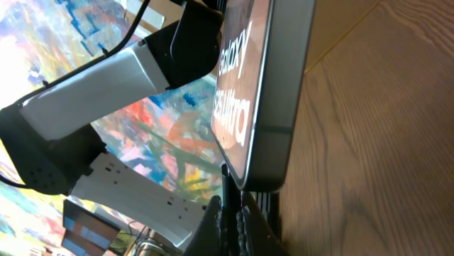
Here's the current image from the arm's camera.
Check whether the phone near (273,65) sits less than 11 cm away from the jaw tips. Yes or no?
Yes.

